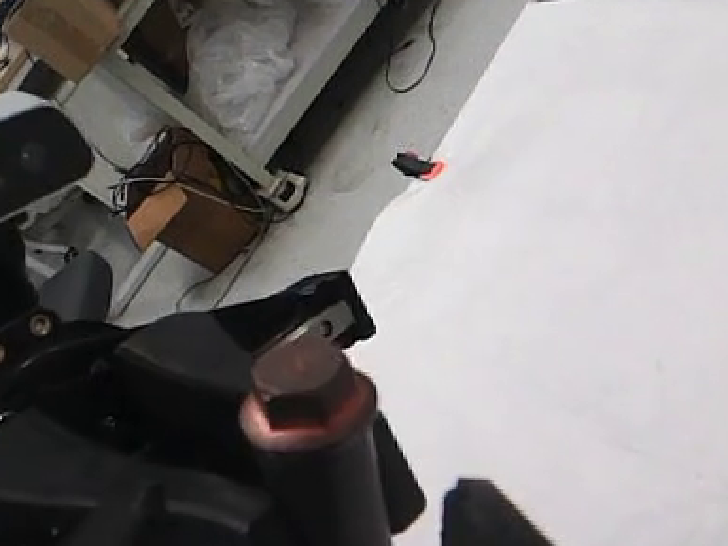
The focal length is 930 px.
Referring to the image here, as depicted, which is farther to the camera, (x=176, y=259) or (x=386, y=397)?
(x=176, y=259)

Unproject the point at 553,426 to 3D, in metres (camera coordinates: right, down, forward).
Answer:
(0.106, 0.086, 0.535)

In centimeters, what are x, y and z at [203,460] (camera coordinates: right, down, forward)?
(-2.7, 3.1, 15.3)

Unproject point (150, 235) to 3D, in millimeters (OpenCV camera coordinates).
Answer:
(-596, -106, 2561)

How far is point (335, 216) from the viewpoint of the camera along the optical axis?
2407mm

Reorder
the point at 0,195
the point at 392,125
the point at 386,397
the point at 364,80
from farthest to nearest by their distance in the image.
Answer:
the point at 364,80
the point at 392,125
the point at 386,397
the point at 0,195

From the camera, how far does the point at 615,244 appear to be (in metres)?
0.576

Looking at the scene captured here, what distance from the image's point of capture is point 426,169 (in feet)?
2.518

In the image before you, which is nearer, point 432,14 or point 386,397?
point 386,397

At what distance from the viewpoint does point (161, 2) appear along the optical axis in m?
2.939

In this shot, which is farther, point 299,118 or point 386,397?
point 299,118

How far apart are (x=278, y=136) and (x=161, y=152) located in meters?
0.362

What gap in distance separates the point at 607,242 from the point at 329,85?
2.353 metres

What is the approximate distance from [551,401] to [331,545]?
1.416 feet

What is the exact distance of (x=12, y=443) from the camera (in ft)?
0.477

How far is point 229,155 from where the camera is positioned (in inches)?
99.65

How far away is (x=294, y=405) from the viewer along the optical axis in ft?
0.409

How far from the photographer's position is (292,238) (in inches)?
98.72

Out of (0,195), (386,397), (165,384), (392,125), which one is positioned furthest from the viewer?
(392,125)

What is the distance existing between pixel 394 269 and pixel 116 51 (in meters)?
1.925

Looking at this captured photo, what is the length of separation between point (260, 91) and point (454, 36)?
572 mm

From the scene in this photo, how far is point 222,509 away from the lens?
0.131 metres

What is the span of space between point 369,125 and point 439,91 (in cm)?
25.7
